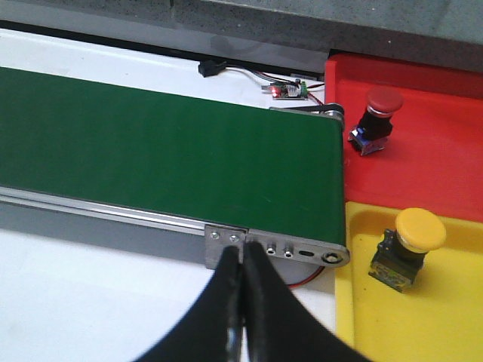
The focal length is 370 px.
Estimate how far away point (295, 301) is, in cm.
8.0
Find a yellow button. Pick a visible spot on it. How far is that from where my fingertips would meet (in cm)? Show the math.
Where the fingertips would meet: at (248, 274), depth ≈ 11.7 cm
Yellow button: at (419, 231), depth ≈ 28.5 cm
Ahead = object depth − fingertip depth = 28.5 − 11.7 = 16.8 cm
Right of the fingertips ≈ 13.5 cm
Down from the fingertips ≈ 1.3 cm
Straight-line distance = √(ahead² + right² + down²) = √(16.8² + 13.5² + 1.3²) = 21.6 cm
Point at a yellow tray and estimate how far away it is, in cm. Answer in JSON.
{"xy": [445, 324], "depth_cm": 31.5}
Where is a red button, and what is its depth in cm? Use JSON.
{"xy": [381, 102], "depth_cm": 38.7}
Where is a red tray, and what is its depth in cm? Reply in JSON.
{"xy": [430, 173], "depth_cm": 42.7}
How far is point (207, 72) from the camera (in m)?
0.54
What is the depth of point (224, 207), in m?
0.30
